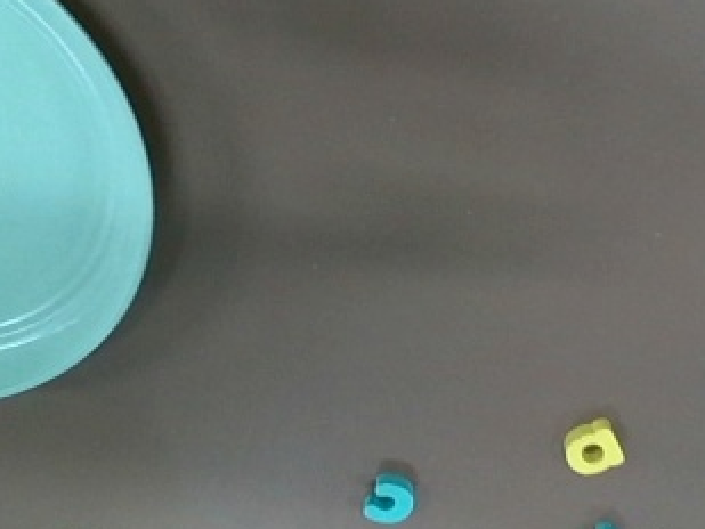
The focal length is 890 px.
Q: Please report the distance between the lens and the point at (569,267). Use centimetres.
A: 36
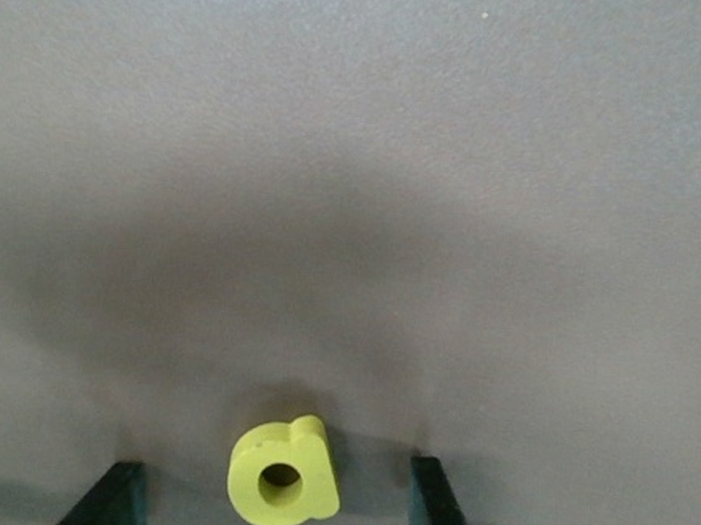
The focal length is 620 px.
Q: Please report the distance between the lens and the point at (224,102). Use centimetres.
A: 12
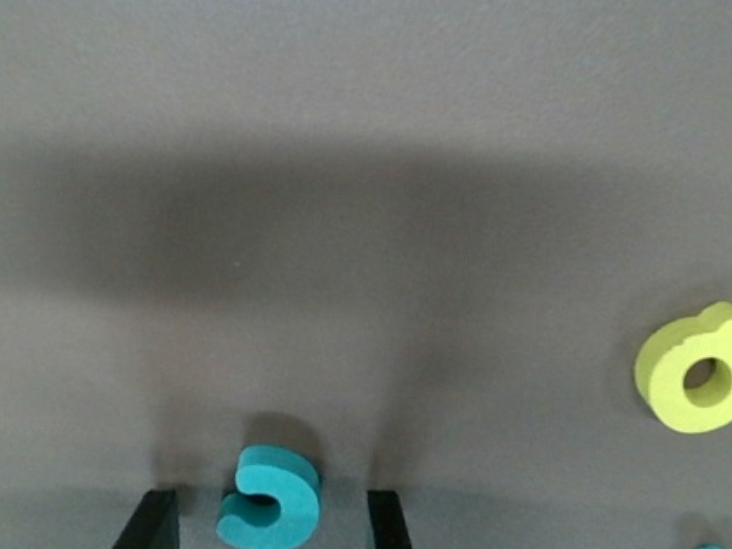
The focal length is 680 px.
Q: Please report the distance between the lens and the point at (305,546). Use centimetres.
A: 16
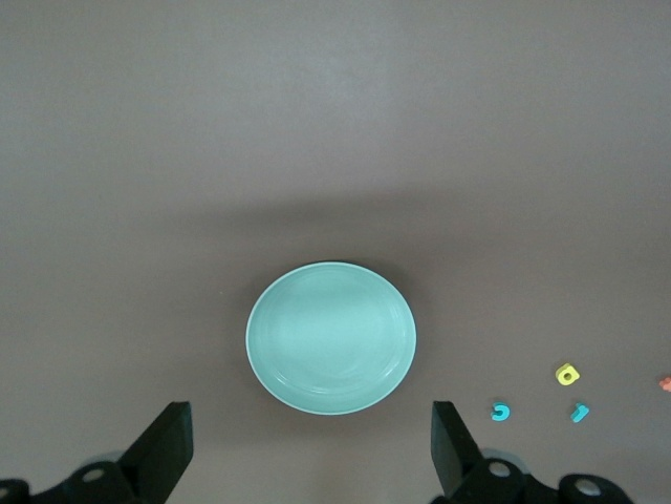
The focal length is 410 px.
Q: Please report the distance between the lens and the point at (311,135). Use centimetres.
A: 43
